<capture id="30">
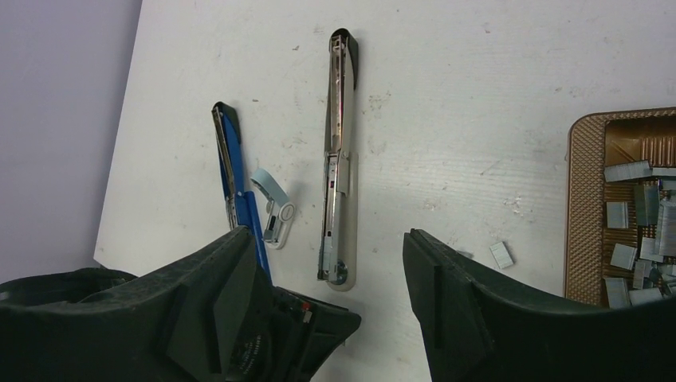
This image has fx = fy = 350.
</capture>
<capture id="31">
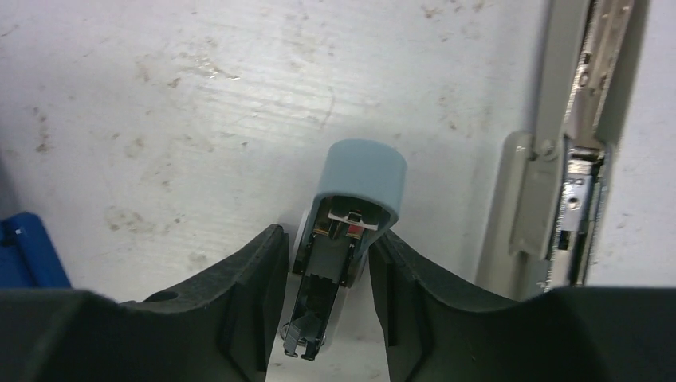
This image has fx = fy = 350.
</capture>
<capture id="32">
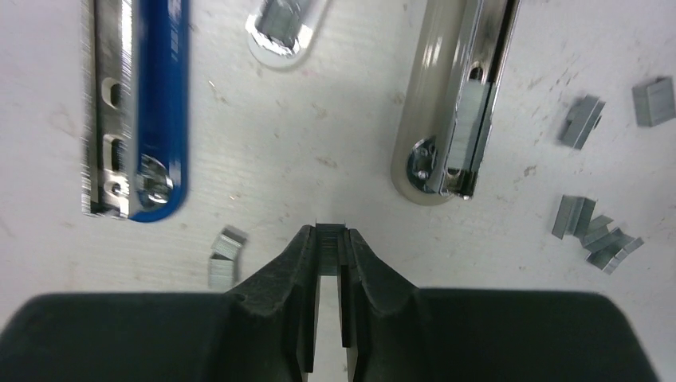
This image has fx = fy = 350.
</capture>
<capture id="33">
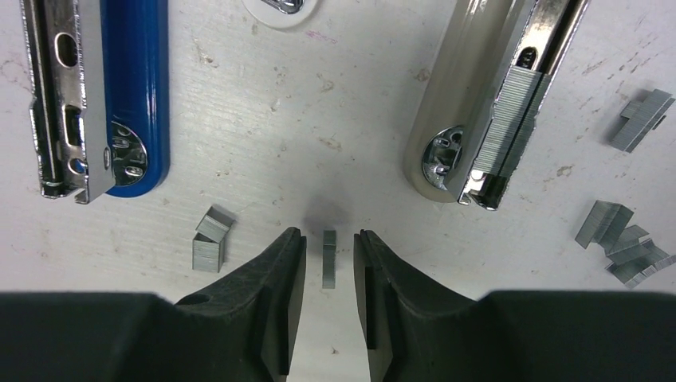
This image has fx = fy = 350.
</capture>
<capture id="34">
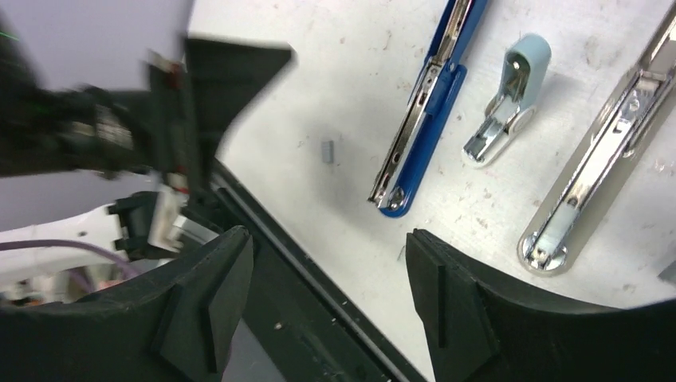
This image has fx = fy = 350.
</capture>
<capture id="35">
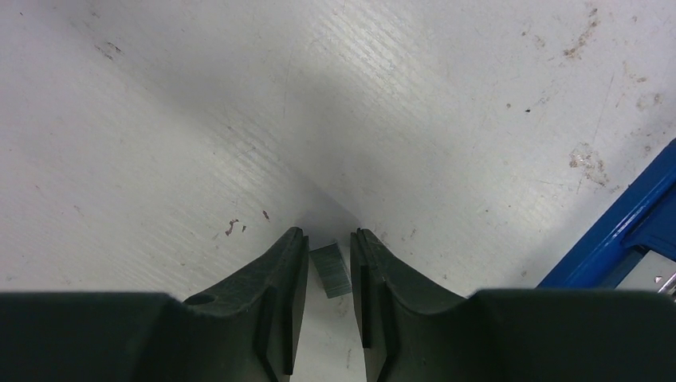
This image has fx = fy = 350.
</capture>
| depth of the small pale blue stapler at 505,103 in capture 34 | 10.2 inches. |
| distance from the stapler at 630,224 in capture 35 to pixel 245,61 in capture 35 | 6.7 inches. |
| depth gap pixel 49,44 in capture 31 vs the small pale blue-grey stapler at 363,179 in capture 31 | 1.7 inches. |
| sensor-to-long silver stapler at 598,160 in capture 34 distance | 8.6 inches. |
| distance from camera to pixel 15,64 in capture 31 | 5.6 inches. |
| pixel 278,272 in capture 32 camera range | 3.6 inches. |
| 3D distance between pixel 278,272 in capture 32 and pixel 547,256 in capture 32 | 6.5 inches. |
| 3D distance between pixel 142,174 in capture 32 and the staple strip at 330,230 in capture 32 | 3.3 inches. |
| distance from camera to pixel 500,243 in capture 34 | 11.1 inches. |
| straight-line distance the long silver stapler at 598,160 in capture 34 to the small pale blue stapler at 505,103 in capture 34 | 2.9 inches. |
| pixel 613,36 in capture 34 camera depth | 9.2 inches. |
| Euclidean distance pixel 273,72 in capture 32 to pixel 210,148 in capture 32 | 1.8 inches. |
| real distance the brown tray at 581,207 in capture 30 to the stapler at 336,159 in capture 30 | 8.8 inches. |
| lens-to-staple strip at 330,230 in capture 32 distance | 6.0 inches. |
